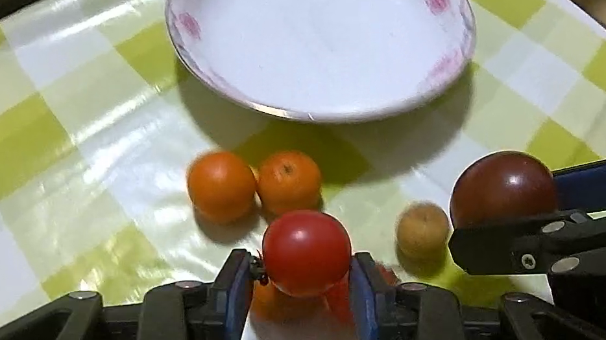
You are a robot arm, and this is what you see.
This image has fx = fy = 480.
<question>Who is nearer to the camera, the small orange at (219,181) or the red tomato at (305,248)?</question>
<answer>red tomato</answer>
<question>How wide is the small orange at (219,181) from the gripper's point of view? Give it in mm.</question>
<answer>31</answer>
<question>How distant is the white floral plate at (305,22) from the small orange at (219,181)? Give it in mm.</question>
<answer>135</answer>
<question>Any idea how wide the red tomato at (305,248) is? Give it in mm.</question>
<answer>28</answer>
